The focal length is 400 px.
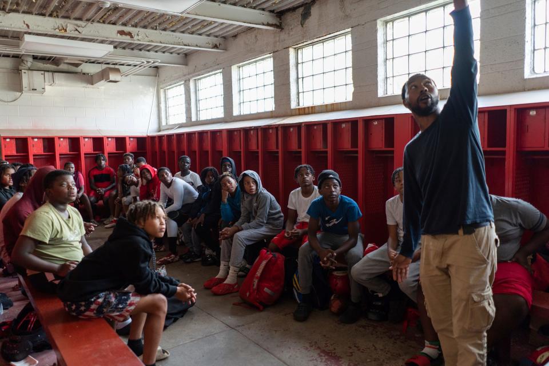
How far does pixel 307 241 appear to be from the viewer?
14.0 feet

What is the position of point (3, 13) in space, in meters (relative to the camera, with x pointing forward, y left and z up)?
(6.73, 4.52, 2.82)

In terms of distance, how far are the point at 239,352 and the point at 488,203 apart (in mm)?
2268

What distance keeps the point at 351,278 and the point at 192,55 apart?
814cm

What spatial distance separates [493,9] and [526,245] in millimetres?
2808

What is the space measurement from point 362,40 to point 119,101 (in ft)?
25.6

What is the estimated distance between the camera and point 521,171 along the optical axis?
12.2 ft

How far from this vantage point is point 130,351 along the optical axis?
7.23 ft

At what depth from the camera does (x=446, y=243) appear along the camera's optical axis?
1.98 metres

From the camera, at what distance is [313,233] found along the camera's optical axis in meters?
4.17

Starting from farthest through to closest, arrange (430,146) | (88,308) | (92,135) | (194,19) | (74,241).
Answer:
1. (92,135)
2. (194,19)
3. (74,241)
4. (88,308)
5. (430,146)

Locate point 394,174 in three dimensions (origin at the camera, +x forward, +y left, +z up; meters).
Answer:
(3.76, -1.12, 0.08)

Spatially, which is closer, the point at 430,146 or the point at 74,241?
the point at 430,146

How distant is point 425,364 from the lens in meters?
2.91

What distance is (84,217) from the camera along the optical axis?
30.9 ft

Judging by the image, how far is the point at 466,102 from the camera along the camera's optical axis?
1.91 meters

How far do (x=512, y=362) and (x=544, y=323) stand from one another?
0.36 metres

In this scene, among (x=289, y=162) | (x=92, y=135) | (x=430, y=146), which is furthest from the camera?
(x=92, y=135)

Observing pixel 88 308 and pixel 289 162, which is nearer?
pixel 88 308

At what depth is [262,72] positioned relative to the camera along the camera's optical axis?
8.28 metres

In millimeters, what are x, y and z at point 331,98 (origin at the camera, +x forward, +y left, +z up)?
(6805, -959, 1431)

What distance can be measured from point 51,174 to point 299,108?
4.85 m

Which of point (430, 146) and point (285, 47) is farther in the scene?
point (285, 47)
